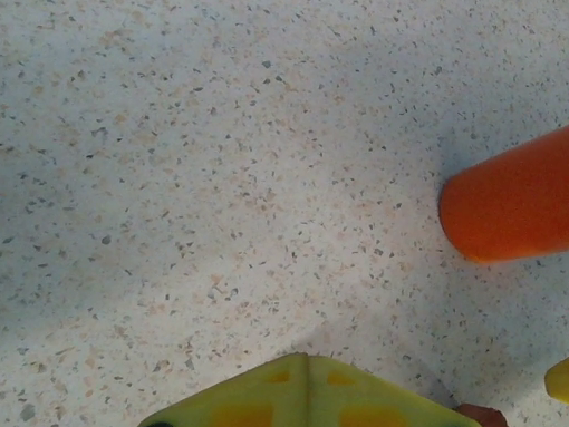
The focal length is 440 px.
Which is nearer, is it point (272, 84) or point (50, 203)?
point (50, 203)

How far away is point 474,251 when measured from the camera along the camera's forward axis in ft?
0.719

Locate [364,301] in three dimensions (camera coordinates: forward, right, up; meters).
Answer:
(0.202, 0.037, -0.041)

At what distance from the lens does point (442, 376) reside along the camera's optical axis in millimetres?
208

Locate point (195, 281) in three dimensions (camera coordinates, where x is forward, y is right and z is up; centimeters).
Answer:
(17.6, -3.6, -2.8)

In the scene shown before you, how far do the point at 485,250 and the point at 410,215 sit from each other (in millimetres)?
41

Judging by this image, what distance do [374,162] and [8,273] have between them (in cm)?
16.5

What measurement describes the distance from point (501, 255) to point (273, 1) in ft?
0.562

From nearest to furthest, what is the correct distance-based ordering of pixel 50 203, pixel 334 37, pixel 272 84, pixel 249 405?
pixel 249 405
pixel 50 203
pixel 272 84
pixel 334 37

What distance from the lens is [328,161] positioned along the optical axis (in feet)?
0.695

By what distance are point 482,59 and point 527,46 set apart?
0.049 metres

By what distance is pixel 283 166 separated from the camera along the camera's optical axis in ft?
0.664

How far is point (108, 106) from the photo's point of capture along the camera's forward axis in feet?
0.588

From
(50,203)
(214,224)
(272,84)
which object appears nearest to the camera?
(50,203)

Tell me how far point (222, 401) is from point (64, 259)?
0.379ft

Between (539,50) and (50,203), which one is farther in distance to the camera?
(539,50)

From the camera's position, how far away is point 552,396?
0.696 ft

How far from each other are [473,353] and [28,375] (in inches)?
7.79

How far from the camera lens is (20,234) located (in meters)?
0.158

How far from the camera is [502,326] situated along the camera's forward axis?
0.752 feet

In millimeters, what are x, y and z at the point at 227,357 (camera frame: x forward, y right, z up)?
(174, -23, -58)

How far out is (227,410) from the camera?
0.070 meters

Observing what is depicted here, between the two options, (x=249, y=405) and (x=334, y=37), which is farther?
(x=334, y=37)
